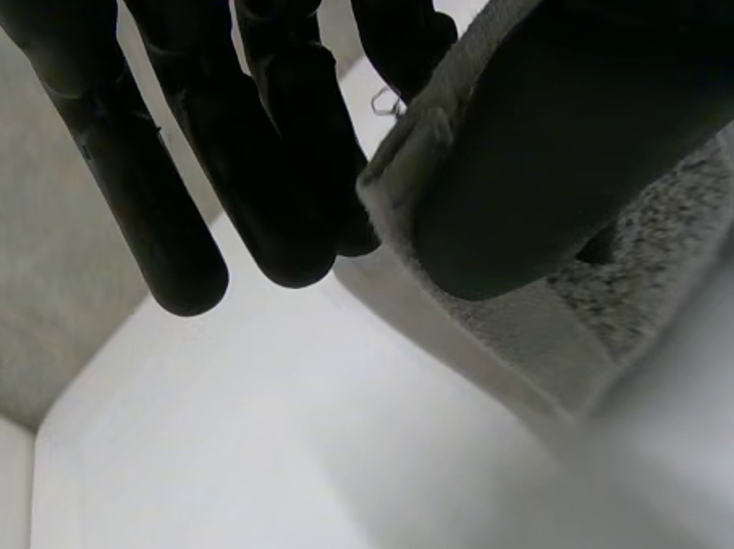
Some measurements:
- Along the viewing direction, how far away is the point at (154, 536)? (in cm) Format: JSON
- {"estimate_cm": 40.7}
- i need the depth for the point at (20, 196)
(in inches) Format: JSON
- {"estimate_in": 26.0}
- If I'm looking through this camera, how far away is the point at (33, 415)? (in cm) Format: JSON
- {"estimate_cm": 71.0}
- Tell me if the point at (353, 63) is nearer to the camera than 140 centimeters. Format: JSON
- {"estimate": true}
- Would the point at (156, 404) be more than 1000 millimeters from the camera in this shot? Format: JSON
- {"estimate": false}
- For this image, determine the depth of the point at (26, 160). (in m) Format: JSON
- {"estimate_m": 0.656}
